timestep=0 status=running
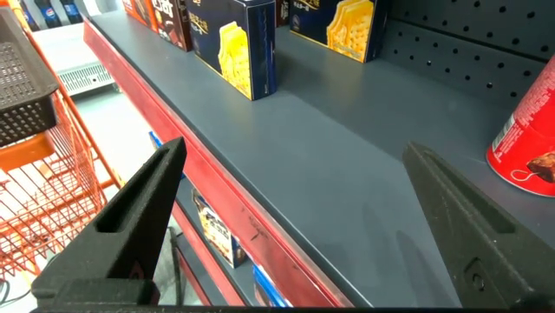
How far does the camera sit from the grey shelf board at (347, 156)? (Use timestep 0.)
11.5 inches, roughly.
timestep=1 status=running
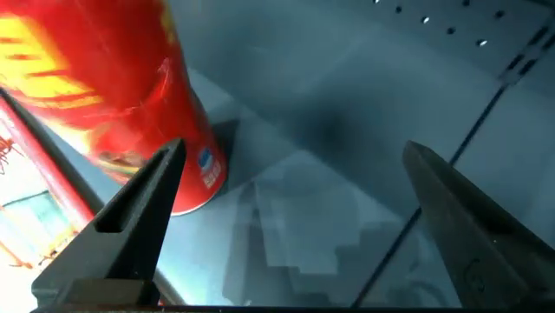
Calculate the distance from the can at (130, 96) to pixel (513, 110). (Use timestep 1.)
I'd say 11.4 inches.
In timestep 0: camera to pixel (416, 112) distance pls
Its depth is about 13.6 inches.
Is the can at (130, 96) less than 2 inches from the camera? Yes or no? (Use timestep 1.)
no
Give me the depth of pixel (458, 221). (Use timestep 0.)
3.4 inches from the camera.
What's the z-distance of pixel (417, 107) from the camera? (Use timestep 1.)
Pixel (417, 107) sits about 9.7 inches away.
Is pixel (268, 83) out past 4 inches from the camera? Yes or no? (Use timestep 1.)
yes
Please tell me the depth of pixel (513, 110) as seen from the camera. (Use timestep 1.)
Pixel (513, 110) sits about 9.6 inches away.
